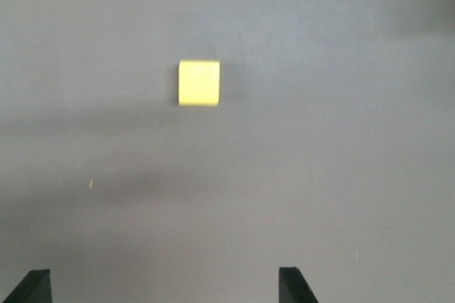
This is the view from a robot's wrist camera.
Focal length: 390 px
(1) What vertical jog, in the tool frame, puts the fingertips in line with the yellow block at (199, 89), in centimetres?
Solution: up by 7.9 centimetres
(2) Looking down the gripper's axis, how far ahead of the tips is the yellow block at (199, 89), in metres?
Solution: 0.321 metres
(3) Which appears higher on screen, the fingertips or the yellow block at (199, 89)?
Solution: the yellow block at (199, 89)
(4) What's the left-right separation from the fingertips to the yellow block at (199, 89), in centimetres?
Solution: right by 2.4 centimetres
